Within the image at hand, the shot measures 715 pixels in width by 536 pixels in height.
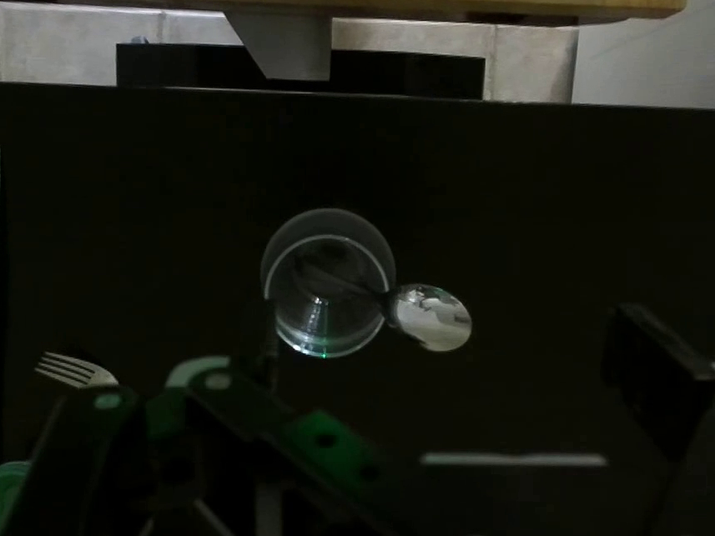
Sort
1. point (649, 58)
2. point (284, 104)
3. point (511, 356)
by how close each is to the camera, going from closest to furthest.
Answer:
1. point (284, 104)
2. point (511, 356)
3. point (649, 58)

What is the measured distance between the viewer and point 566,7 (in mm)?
447

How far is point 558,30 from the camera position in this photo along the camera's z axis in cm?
112.9

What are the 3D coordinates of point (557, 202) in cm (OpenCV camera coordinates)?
(14.4, -4.8, 45.0)

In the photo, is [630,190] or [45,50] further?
[45,50]

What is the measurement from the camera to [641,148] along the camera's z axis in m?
0.45

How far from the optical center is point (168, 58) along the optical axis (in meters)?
1.05

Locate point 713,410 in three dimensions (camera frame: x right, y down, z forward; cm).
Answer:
(6.2, 2.5, 11.1)

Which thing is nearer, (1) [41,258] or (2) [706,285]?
(1) [41,258]

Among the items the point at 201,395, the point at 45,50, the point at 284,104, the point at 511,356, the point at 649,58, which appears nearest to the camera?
the point at 201,395

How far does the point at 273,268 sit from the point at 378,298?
0.09 meters

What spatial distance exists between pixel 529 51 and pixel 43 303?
0.98m

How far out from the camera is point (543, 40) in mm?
1133

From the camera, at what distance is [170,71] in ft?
3.46

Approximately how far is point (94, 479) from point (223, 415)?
0.02 metres

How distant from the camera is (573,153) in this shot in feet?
1.46

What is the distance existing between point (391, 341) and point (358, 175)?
126 millimetres

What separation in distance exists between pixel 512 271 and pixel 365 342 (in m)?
0.16

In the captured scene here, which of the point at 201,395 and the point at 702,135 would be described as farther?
the point at 702,135

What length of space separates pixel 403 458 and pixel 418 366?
0.247 feet

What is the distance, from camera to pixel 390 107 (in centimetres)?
43.2

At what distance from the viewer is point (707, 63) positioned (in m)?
0.79

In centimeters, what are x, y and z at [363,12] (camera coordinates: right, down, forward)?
(0.4, -20.1, 48.0)
